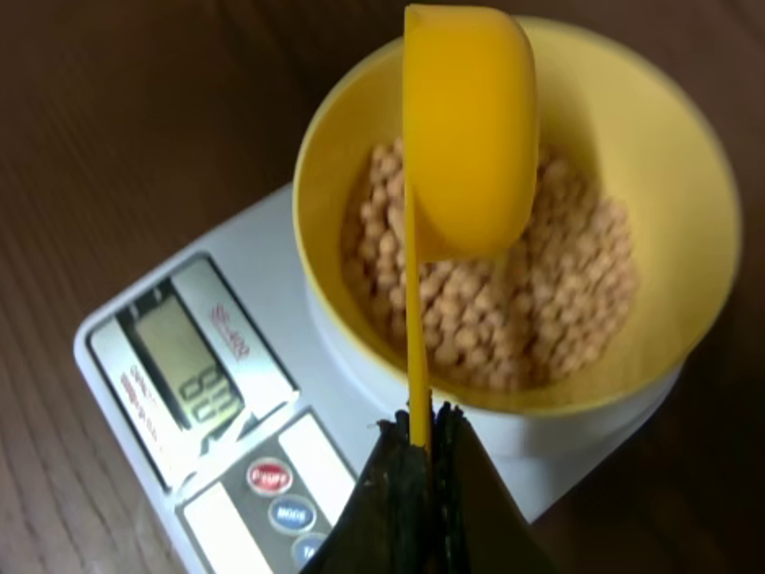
Query: Versus the bowl seen at <620, 118>, is the scale seen at <243, 403> further right or further left in the image?
Result: Left
Query: Is the yellow scoop seen at <472, 124> closer to the camera or farther from it than the display seen at <203, 392>?
Result: Closer
Query: For the scale seen at <243, 403> to reach the bowl seen at <620, 118>, which vertical direction in the image does it need to move?
Result: Up
